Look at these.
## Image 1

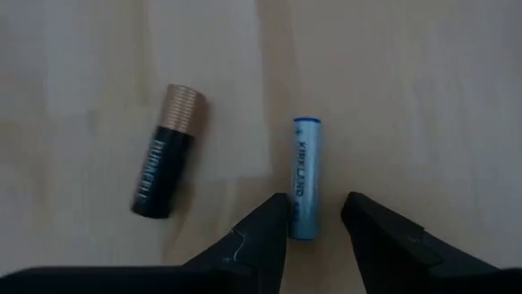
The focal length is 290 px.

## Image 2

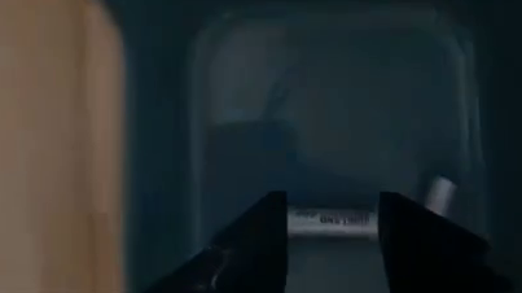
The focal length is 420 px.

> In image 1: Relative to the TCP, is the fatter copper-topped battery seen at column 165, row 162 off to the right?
No.
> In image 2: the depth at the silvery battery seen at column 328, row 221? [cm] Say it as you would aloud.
Sixteen centimetres.
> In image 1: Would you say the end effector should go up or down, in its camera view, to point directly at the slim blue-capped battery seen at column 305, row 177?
Up.
